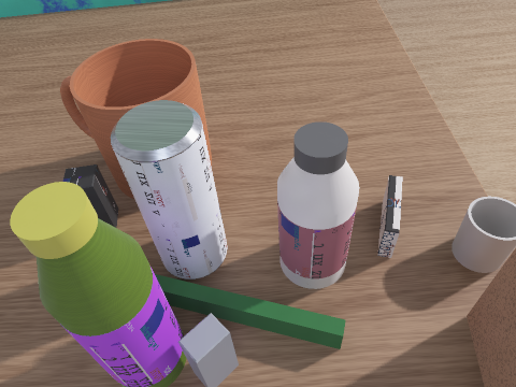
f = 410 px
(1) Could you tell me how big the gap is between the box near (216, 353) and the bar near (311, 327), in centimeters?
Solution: 1.9 cm
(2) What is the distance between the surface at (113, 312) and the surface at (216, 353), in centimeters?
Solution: 7.5 cm
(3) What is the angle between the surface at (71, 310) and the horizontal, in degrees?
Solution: 68°
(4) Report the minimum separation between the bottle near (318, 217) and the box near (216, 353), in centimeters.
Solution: 7.0 cm
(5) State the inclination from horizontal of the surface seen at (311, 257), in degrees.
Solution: 90°
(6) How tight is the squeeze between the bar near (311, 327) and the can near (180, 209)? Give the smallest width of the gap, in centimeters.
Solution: 1.0 cm
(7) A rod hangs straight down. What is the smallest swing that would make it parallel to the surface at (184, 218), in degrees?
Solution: 0°
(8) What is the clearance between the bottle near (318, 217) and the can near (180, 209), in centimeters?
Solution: 4.2 cm
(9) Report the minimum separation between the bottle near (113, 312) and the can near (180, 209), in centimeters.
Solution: 3.3 cm
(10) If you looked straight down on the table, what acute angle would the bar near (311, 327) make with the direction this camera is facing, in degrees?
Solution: 70°
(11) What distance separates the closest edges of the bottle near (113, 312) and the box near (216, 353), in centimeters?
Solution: 0.9 cm
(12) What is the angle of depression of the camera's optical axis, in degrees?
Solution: 49°
